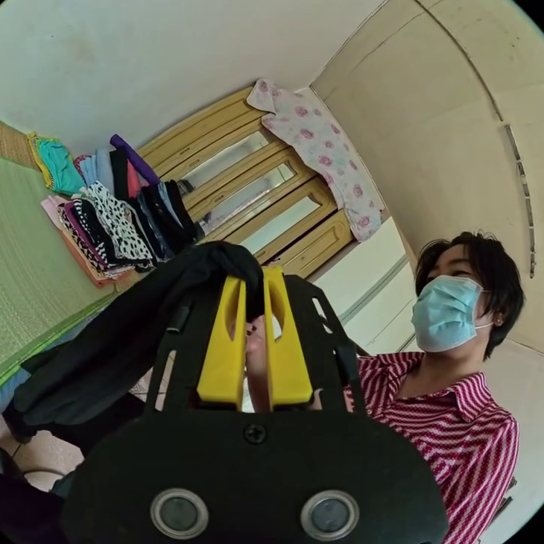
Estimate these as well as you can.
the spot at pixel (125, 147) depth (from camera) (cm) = 160.2
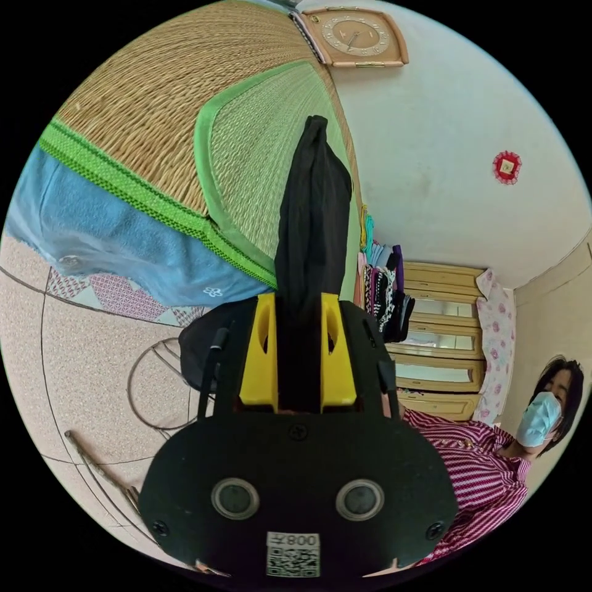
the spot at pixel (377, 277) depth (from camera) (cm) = 150.8
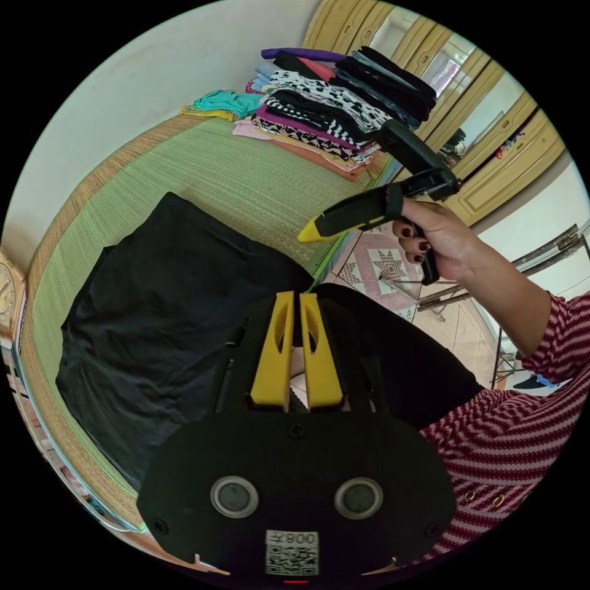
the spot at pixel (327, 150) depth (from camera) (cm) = 55.6
